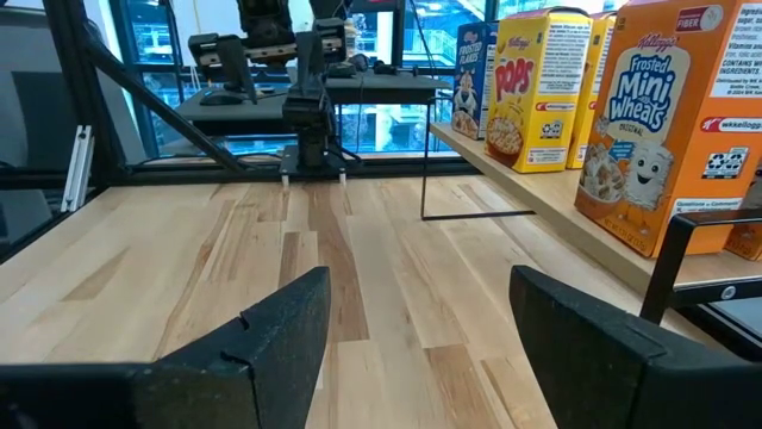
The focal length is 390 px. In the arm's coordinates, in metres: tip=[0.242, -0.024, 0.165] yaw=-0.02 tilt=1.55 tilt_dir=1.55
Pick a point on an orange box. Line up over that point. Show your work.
Orange box: at (675, 130)
Spot straight below the gripper: below the image
Gap right in the image ≈ 0.122 m
Gap up in the image ≈ 0.086 m
Image right, in the arm's axes = (cos(yaw), sin(yaw)) = (cos(-0.02), sin(-0.02)) = (1.000, -0.020)
Image up, in the arm's axes = (-sin(yaw), cos(yaw)) = (0.020, 1.000)
Move = gap right × image right + gap up × image up = 0.122 × (1.000, -0.020) + 0.086 × (0.020, 1.000) = (0.124, 0.084) m
Goal = tip + move = (0.242, -0.024) + (0.124, 0.084) = (0.366, 0.060) m
Length of the move = √(0.124² + 0.084²) = 0.150 m
Lined up to begin with (within 0.02 m)? 0.150 ≥ 0.02, so no
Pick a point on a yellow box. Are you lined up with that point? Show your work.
Yellow box: at (543, 36)
Spot straight below the gripper: below the image
Gap right in the image ≈ 0.101 m
Gap up in the image ≈ 0.216 m
Image right, in the arm's axes = (cos(yaw), sin(yaw)) = (cos(-0.02), sin(-0.02)) = (1.000, -0.020)
Image up, in the arm's axes = (-sin(yaw), cos(yaw)) = (0.020, 1.000)
Move = gap right × image right + gap up × image up = 0.101 × (1.000, -0.020) + 0.216 × (0.020, 1.000) = (0.105, 0.214) m
Goal = tip + move = (0.242, -0.024) + (0.105, 0.214) = (0.347, 0.190) m
Length of the move = √(0.105² + 0.214²) = 0.238 m
Lined up (within 0.02 m)? 0.238 ≥ 0.02, so no
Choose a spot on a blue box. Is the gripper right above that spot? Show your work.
Blue box: at (478, 35)
Spot straight below the gripper: below the image
Gap right in the image ≈ 0.086 m
Gap up in the image ≈ 0.381 m
Image right, in the arm's axes = (cos(yaw), sin(yaw)) = (cos(-0.02), sin(-0.02)) = (1.000, -0.020)
Image up, in the arm's axes = (-sin(yaw), cos(yaw)) = (0.020, 1.000)
Move = gap right × image right + gap up × image up = 0.086 × (1.000, -0.020) + 0.381 × (0.020, 1.000) = (0.094, 0.379) m
Goal = tip + move = (0.242, -0.024) + (0.094, 0.379) = (0.336, 0.355) m
Length of the move = √(0.094² + 0.379²) = 0.390 m
Lined up (within 0.02 m)? 0.390 ≥ 0.02, so no
